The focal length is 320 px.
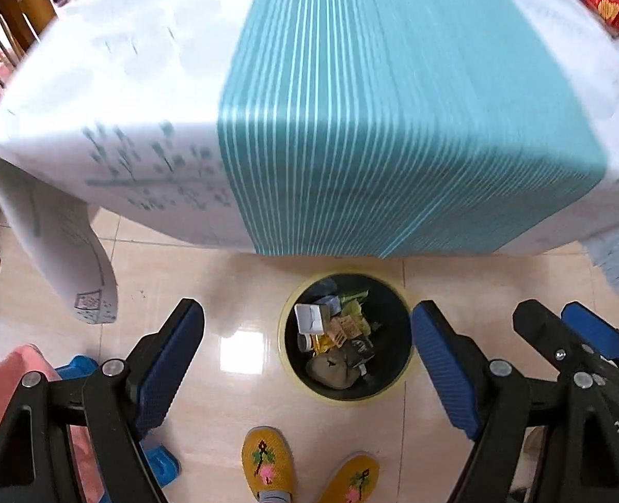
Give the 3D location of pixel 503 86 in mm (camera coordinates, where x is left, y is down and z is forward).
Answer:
(-130, -106, 163)

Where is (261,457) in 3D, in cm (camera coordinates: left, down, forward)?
(11.7, 51.5, 66.4)

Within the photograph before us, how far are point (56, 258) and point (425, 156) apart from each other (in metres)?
0.331

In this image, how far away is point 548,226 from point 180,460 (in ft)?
3.126

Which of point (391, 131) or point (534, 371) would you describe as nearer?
point (391, 131)

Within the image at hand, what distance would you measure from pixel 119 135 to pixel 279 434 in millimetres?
811

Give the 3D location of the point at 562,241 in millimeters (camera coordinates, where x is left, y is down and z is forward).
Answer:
(-288, -2, 280)

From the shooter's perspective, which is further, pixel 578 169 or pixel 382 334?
pixel 382 334

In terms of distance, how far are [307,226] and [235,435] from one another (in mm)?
739

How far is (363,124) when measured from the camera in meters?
0.142

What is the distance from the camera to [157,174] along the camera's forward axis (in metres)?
0.164

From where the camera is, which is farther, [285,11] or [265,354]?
[265,354]

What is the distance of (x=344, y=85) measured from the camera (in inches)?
5.88

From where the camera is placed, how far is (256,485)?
0.614 meters

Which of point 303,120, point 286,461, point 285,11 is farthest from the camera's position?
point 286,461

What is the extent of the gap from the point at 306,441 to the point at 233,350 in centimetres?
31.7

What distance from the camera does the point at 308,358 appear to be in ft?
2.365

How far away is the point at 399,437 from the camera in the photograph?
75.6 cm

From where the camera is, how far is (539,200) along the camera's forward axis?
19.1 centimetres

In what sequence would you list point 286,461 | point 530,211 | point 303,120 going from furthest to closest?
point 286,461
point 530,211
point 303,120

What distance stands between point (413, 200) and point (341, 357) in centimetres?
57.0

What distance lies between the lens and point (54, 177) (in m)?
0.160

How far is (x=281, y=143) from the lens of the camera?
146mm
